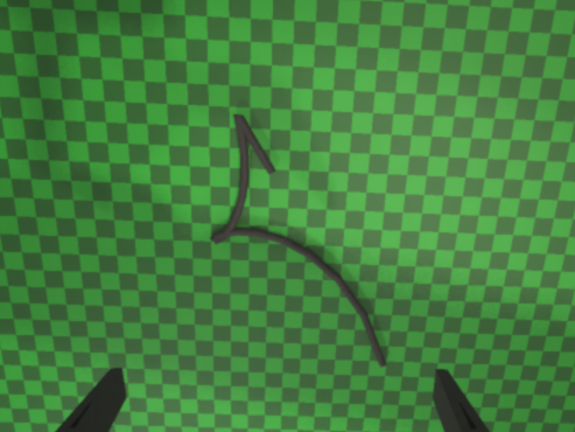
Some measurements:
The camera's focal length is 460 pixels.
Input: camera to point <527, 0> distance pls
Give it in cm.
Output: 21.3 cm.
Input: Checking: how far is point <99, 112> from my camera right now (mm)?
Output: 235 mm.
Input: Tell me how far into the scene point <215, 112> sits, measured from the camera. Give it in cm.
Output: 23.3 cm.
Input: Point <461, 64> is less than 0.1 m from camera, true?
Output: No.
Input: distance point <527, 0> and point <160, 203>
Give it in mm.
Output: 207 mm.
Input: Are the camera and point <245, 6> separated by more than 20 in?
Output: No.
